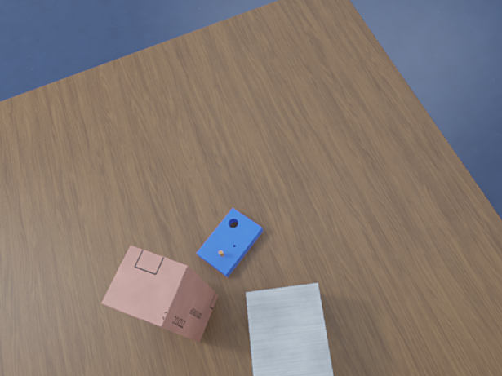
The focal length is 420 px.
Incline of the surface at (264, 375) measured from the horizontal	0 degrees
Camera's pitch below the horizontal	64 degrees
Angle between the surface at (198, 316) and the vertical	0 degrees
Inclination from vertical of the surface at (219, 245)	90 degrees
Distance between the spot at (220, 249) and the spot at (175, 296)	0.20 metres
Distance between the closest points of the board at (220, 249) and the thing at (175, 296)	0.03 metres
